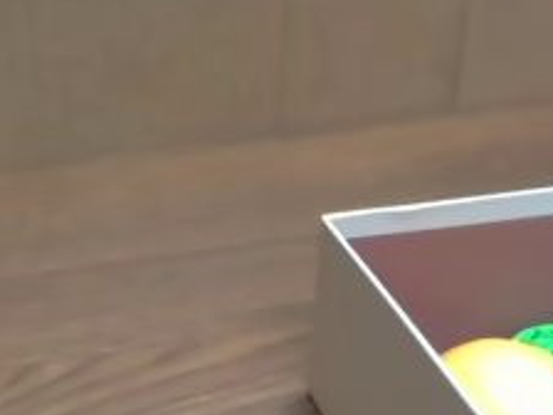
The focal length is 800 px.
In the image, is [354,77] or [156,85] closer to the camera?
[156,85]

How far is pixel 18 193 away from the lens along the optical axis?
21.84 inches

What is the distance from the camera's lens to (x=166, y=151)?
62.3cm

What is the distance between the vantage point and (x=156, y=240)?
49.9 centimetres

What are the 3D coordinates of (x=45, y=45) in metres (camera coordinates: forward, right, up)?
(0.562, -0.165, 0.117)

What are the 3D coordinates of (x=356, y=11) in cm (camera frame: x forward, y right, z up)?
(63.6, 5.5, 14.6)

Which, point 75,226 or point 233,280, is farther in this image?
point 75,226

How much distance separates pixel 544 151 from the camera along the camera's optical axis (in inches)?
25.11

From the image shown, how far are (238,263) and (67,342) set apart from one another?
119mm

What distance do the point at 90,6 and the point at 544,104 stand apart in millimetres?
380

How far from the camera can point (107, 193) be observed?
0.558m

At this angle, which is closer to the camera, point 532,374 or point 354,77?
point 532,374

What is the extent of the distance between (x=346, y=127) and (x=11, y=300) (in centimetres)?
33.3

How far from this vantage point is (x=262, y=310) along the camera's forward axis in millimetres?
438

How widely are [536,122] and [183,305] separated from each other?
0.368m

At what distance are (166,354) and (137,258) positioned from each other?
0.096 m

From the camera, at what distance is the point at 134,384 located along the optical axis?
376 mm

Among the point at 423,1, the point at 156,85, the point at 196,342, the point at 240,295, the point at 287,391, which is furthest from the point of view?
the point at 423,1

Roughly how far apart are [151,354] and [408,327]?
16.5 cm

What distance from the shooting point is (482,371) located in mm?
305

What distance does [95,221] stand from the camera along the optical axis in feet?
1.706

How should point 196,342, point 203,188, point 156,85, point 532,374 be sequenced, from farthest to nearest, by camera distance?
point 156,85
point 203,188
point 196,342
point 532,374

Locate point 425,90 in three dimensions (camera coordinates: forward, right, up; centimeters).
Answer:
(68.8, 11.3, 9.2)
